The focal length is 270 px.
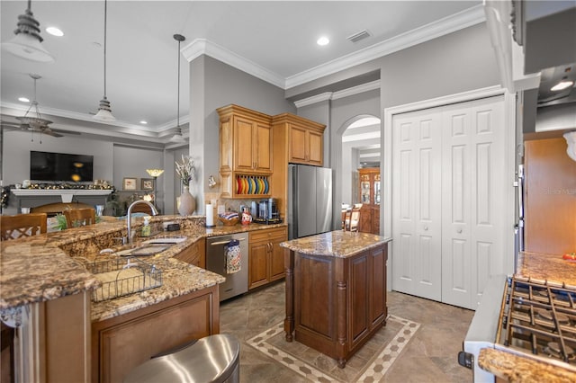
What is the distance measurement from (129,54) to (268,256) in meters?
3.62

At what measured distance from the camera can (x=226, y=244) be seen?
3.16m

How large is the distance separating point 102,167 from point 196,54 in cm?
596

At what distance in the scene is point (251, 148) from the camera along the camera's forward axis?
3.91m

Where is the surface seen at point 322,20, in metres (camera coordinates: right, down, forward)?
(0.41, -2.01, 3.12)

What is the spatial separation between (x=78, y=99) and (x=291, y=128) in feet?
16.6

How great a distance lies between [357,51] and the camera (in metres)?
3.79

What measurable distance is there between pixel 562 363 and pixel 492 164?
2.78 meters

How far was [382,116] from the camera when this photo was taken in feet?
11.8

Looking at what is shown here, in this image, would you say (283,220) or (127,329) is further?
(283,220)

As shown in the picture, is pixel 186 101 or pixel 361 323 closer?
pixel 361 323

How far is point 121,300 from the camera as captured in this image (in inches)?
44.4

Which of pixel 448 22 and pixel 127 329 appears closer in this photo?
pixel 127 329

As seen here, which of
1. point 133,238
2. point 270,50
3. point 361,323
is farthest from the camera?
point 270,50

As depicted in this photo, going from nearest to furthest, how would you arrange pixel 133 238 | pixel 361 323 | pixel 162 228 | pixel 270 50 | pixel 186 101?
pixel 361 323, pixel 133 238, pixel 162 228, pixel 270 50, pixel 186 101

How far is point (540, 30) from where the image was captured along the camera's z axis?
23.3 inches

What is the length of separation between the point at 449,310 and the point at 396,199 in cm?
140

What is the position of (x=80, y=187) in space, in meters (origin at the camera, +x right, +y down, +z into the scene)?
(-5.67, -0.11, 7.28)

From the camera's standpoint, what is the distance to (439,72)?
3.19 meters

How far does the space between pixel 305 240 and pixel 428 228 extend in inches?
70.3

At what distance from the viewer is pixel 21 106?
6.06 meters

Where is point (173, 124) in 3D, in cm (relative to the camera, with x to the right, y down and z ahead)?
(-345, -202, 801)

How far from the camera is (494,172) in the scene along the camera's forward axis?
284 centimetres
